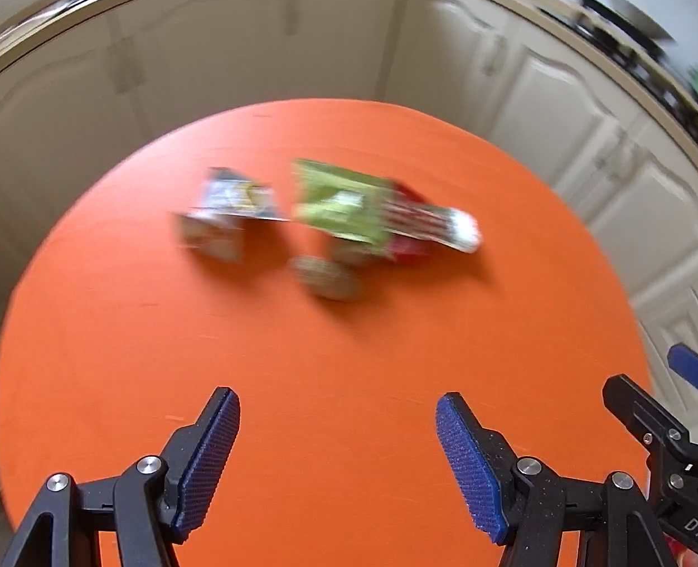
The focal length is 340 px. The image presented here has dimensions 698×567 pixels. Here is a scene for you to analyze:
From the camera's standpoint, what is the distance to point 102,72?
0.493m

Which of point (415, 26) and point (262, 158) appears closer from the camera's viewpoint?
point (262, 158)

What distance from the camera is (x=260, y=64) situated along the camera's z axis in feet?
2.501

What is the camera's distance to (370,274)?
243mm

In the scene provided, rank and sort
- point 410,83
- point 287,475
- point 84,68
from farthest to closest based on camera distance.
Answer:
point 410,83, point 84,68, point 287,475

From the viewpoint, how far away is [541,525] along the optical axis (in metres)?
0.052

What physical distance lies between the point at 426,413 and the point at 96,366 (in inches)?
8.61

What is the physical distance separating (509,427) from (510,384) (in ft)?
0.102

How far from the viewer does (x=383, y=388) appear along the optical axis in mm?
207

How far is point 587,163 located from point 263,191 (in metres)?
0.839

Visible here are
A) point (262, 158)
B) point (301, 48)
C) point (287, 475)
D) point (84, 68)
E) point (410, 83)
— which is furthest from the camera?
point (410, 83)

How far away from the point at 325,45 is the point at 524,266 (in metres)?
0.895

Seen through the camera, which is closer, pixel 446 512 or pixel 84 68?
pixel 446 512

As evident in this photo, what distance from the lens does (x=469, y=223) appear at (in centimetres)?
26.6

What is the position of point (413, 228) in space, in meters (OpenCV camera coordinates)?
(0.047, -0.040, 0.247)

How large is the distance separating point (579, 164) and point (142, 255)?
94.3 centimetres

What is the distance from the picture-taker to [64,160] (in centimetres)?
58.1

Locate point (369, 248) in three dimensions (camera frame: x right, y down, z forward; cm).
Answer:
(1.4, -2.4, 24.0)

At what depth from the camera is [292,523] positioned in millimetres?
160

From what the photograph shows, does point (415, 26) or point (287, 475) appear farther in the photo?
point (415, 26)

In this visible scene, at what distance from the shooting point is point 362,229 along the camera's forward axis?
0.778ft

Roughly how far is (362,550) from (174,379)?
153 mm

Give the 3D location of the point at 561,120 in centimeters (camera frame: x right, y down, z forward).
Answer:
(54.1, -42.1, 69.0)
